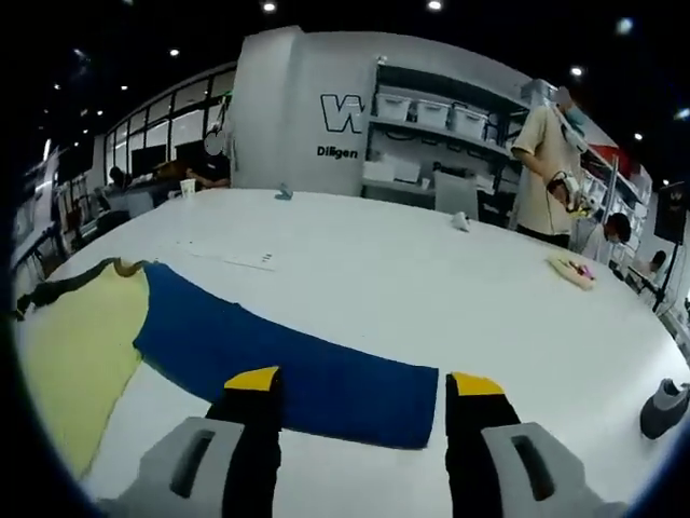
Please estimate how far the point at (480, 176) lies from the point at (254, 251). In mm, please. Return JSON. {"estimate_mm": 2163}
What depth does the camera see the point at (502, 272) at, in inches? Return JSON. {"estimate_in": 17.0}
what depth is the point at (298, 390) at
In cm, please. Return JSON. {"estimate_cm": 17.1}
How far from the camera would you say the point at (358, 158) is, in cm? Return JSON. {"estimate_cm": 227.9}
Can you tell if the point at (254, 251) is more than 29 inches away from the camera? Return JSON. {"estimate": false}
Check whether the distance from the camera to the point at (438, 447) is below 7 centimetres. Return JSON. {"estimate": false}
